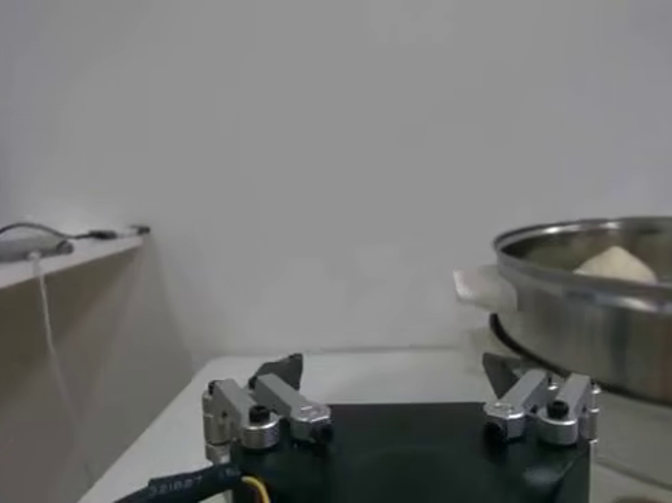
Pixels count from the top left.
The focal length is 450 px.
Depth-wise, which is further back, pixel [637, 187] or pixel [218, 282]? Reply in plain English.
The more distant is pixel [218, 282].
